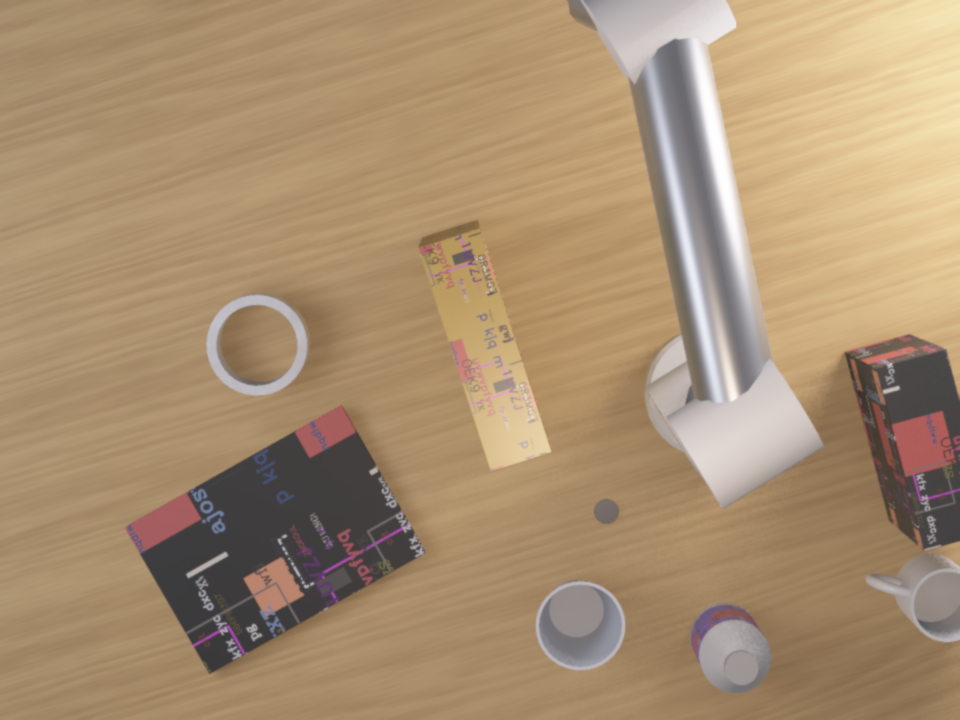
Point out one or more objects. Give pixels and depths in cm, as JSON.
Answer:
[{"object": "book", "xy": [275, 539], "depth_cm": 273.4}]

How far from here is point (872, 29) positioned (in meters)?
2.723

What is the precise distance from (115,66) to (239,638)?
554 millimetres

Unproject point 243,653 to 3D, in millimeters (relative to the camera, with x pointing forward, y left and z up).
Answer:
(2742, 225, -279)

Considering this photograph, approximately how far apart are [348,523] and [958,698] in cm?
61.0

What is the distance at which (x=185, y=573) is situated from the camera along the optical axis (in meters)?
2.736

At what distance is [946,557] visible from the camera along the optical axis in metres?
2.757

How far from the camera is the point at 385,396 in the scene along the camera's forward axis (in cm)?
274.5

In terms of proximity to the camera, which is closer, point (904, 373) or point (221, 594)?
point (904, 373)

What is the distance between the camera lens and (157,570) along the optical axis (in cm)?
273.6

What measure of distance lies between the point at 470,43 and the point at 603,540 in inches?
19.26

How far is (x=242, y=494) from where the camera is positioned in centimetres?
273.1

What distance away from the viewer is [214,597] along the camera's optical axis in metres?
2.738

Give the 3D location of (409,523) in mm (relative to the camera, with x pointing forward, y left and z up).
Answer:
(2753, 67, -156)

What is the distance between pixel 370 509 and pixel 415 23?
46.1 cm

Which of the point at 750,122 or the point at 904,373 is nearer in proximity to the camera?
the point at 904,373

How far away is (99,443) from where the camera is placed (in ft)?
9.010
